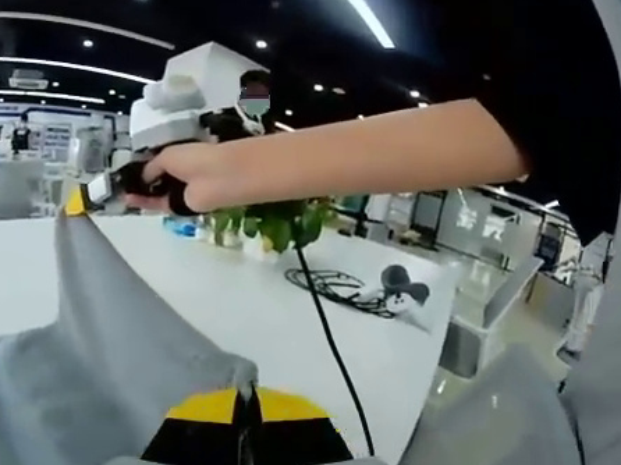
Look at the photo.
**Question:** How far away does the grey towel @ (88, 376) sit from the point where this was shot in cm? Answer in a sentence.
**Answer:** The distance from the camera to the grey towel @ (88, 376) is 21.8 centimeters.

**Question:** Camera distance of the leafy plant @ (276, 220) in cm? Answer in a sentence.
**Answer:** By my estimate, the leafy plant @ (276, 220) is 77.5 centimeters from the camera.

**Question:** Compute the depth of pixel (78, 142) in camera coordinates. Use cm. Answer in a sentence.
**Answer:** The scene depth at pixel (78, 142) is 260.4 centimeters.

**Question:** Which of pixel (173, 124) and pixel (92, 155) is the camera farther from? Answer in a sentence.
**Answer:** Seen from the camera, of pixel (173, 124) and pixel (92, 155) the further one is pixel (92, 155).

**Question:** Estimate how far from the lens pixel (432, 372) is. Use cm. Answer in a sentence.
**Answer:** The distance between the lens and pixel (432, 372) is 46.4 centimeters.

